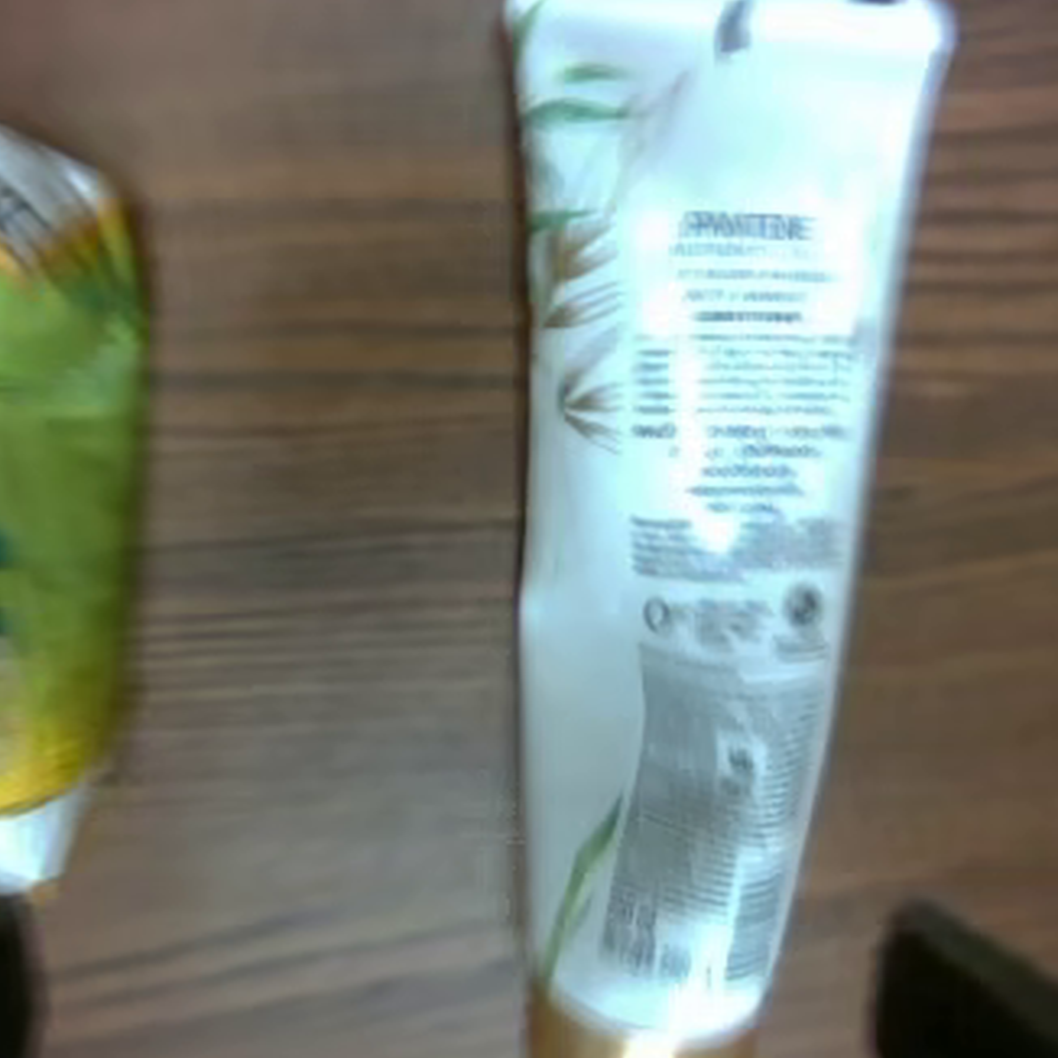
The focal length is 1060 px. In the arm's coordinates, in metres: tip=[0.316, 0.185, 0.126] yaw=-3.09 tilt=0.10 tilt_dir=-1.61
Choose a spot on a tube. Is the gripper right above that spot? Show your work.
Tube: at (725, 108)
Going straight down, the gripper lands at: (450, 527)
Error right in the picture ≈ 0.049 m
Error up in the picture ≈ 0.082 m
Picture right, in the arm's axes = (cos(yaw), sin(yaw)) = (cos(-3.09), sin(-3.09)) = (-0.999, -0.052)
Picture up, in the arm's axes = (-sin(yaw), cos(yaw)) = (0.052, -0.999)
Move = error right × picture right + error up × picture up = 0.049 × (-0.999, -0.052) + 0.082 × (0.052, -0.999) = (-0.045, -0.084) m
Target = tip + move = (0.316, 0.185) + (-0.045, -0.084) = (0.271, 0.101) m
Distance to move = √((-0.045)² + (-0.084)²) = 0.095 m
Lined up (within 0.02 m)? 0.095 ≥ 0.02, so no
